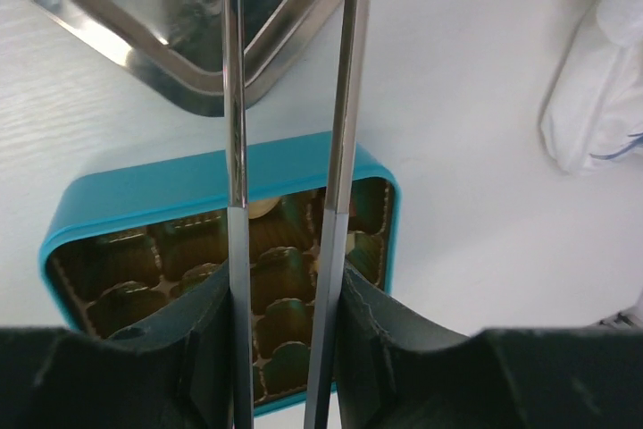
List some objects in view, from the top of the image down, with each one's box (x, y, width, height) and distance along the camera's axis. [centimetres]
1. metal tray: [33, 0, 308, 116], 19.2 cm
2. teal plastic box: [39, 133, 361, 282], 20.8 cm

